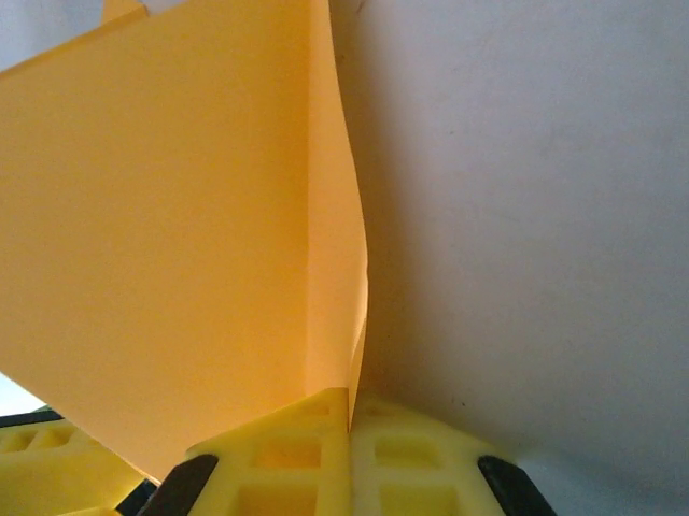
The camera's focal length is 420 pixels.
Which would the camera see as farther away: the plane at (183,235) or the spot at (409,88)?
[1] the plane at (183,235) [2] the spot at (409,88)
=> [1]
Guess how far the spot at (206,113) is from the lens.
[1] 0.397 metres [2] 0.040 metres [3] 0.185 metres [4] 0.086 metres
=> [4]
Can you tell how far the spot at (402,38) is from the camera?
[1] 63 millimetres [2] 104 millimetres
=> [1]
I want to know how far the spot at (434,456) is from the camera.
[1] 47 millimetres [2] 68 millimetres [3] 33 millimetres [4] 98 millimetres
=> [2]
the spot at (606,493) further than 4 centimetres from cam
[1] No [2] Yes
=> [2]
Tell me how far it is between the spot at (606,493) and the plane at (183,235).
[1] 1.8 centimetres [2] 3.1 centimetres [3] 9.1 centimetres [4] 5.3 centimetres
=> [3]
